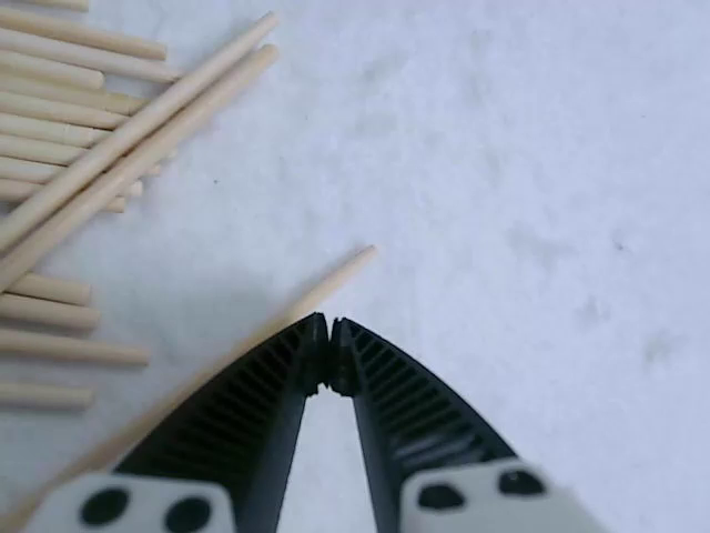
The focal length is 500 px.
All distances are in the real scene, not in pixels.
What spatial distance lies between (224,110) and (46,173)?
1.92 inches

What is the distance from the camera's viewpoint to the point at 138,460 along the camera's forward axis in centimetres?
8.3

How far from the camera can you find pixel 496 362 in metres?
0.16

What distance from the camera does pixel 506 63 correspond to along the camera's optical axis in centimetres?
17.3

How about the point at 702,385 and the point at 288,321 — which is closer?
the point at 288,321

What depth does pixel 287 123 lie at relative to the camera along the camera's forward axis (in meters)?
0.15

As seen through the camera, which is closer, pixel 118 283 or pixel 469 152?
pixel 118 283

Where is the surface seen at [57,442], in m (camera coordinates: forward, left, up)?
(0.122, 0.071, -0.044)

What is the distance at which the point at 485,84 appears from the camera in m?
0.17

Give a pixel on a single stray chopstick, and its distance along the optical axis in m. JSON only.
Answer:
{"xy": [334, 278], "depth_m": 0.145}

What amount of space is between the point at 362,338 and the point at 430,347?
4.1 centimetres

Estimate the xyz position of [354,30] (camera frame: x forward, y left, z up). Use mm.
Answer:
(159, -2, 72)

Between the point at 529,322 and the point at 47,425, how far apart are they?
13.9cm

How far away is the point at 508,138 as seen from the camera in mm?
170

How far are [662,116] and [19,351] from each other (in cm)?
22.1

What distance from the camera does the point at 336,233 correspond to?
0.489 ft

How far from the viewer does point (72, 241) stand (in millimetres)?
127

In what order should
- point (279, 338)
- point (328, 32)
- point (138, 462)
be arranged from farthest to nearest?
point (328, 32) → point (279, 338) → point (138, 462)
